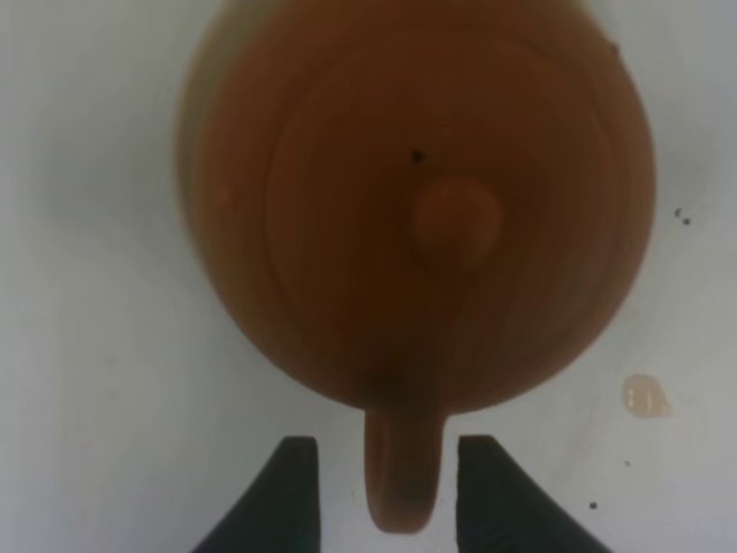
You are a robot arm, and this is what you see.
how far away is pixel (x=289, y=380) from the camera in this shot
Answer in inches. Digits only. Answer: 8.2
Report the point-to-point distance between pixel (x=289, y=380) and pixel (x=152, y=536). Answer in inches. Digits only. Answer: 2.7
From the camera's viewpoint, is pixel (x=152, y=536) closer in than pixel (x=643, y=90)? Answer: No
What depth would a depth sensor at the camera report for pixel (x=161, y=83), in inches? Digits only. Answer: 7.4
What is the distance between the camera and pixel (x=343, y=417), in inches? Digits only. Answer: 8.3
Looking at this photo, what's the depth of pixel (x=128, y=455), in inches? Digits only. Answer: 8.5
From this vantage point, how far off is pixel (x=191, y=232), in inches? Digits only. Answer: 7.7
